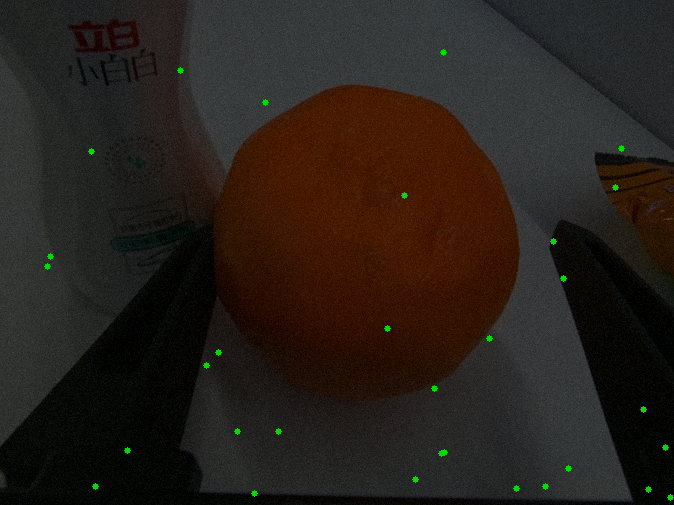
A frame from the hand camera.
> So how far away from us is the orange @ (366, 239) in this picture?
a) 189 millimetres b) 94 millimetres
b
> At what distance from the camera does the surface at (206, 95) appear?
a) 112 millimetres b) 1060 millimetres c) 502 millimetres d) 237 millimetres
d
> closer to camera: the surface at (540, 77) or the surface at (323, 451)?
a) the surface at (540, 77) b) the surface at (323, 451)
b
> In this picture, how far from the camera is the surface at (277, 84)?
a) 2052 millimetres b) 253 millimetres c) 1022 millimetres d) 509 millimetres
b
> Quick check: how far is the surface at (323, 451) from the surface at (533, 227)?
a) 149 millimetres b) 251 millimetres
a
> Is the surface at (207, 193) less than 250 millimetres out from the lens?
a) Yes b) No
a
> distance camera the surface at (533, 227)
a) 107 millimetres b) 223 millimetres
b
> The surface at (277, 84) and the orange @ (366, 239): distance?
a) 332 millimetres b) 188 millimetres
b
